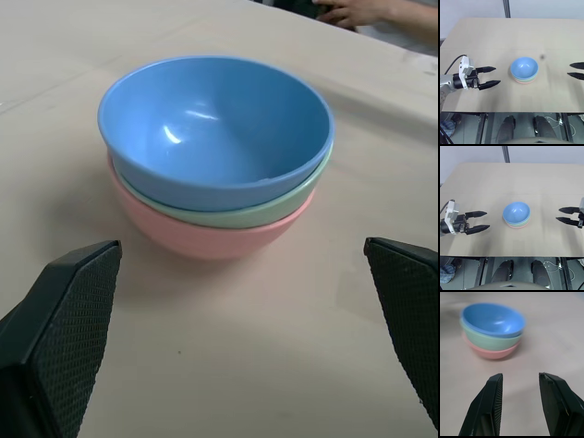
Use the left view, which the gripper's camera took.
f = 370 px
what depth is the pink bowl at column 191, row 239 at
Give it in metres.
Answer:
0.194 metres
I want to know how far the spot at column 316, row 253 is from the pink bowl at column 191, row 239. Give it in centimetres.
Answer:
10.2 centimetres
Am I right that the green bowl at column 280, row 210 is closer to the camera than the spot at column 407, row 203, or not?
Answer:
yes
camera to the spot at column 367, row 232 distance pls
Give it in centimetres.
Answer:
27.9 centimetres
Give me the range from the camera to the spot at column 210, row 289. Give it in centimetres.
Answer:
21.8 centimetres
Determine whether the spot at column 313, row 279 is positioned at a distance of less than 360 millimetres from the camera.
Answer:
yes
